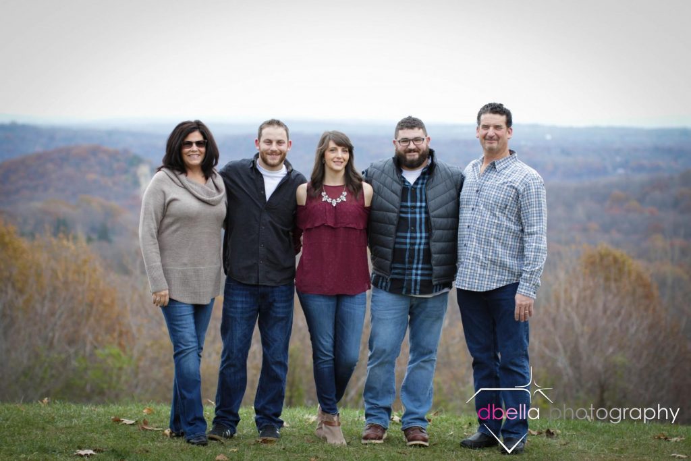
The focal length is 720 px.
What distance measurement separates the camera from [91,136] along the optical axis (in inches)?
1896

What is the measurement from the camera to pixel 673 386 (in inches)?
1133

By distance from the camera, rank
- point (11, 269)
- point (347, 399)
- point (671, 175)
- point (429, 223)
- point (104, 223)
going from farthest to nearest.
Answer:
point (671, 175), point (104, 223), point (11, 269), point (347, 399), point (429, 223)

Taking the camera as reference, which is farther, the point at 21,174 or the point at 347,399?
the point at 21,174

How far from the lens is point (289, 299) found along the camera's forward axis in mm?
5582

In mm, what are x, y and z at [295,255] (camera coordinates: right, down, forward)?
(-403, 200, 5746)

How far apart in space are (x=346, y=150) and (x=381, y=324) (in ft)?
4.51

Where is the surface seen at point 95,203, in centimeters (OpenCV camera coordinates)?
(-1447, -156, 4153)

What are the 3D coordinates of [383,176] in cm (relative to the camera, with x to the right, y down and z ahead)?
(30, -42, 558)

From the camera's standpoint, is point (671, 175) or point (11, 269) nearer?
point (11, 269)

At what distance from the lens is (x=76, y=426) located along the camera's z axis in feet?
18.9

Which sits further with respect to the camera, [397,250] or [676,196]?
[676,196]

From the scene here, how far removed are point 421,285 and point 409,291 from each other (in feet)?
0.35

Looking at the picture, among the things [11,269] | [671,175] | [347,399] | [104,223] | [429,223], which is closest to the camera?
[429,223]

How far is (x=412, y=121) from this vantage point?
18.2 feet

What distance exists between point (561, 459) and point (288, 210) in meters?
2.71

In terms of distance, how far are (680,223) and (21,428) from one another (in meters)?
44.8

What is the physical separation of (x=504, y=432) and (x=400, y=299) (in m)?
1.25

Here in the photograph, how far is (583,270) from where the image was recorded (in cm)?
3142

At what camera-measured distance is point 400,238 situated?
5.48 m

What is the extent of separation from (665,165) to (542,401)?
2816 cm

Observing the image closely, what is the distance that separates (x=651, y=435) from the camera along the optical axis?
6.09 meters

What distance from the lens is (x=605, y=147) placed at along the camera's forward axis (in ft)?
158
